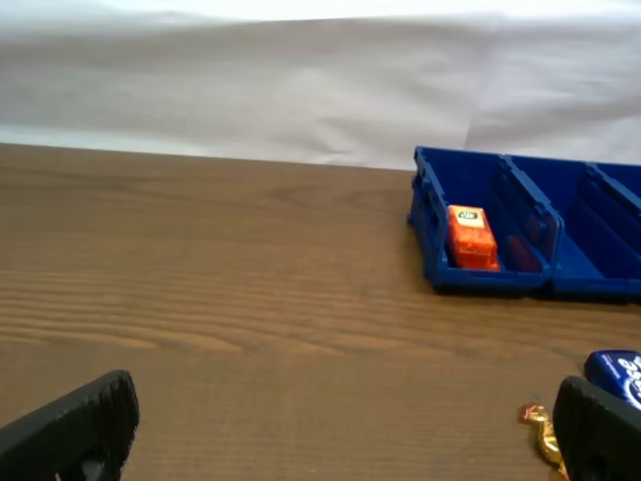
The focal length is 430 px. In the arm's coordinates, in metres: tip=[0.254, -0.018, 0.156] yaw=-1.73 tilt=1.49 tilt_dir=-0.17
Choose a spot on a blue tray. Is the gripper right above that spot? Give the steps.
Blue tray: at (610, 229)
Where the gripper would land: below the picture
Error right in the picture ≈ 0.266 m
Error up in the picture ≈ 0.328 m
Picture right, in the arm's axes = (cos(yaw), sin(yaw)) = (cos(-1.73), sin(-1.73)) = (-0.159, -0.987)
Picture up, in the arm's axes = (-sin(yaw), cos(yaw)) = (0.987, -0.159)
Move = error right × picture right + error up × picture up = 0.266 × (-0.159, -0.987) + 0.328 × (0.987, -0.159) = (0.281, -0.315) m
New position = tip + move = (0.254, -0.018) + (0.281, -0.315) = (0.535, -0.333) m
Distance to move = √(0.281² + (-0.315)²) = 0.422 m
Lined up (within 0.02 m)? 0.422 ≥ 0.02, so no
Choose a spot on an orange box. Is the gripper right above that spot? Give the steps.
Orange box: at (472, 241)
Where the gripper would land: below the picture
Error right in the picture ≈ 0.116 m
Error up in the picture ≈ 0.279 m
Picture right, in the arm's axes = (cos(yaw), sin(yaw)) = (cos(-1.73), sin(-1.73)) = (-0.159, -0.987)
Picture up, in the arm's axes = (-sin(yaw), cos(yaw)) = (0.987, -0.159)
Move = error right × picture right + error up × picture up = 0.116 × (-0.159, -0.987) + 0.279 × (0.987, -0.159) = (0.257, -0.159) m
New position = tip + move = (0.254, -0.018) + (0.257, -0.159) = (0.511, -0.177) m
Distance to move = √(0.257² + (-0.159)²) = 0.302 m
Lined up (within 0.02 m)? 0.302 ≥ 0.02, so no
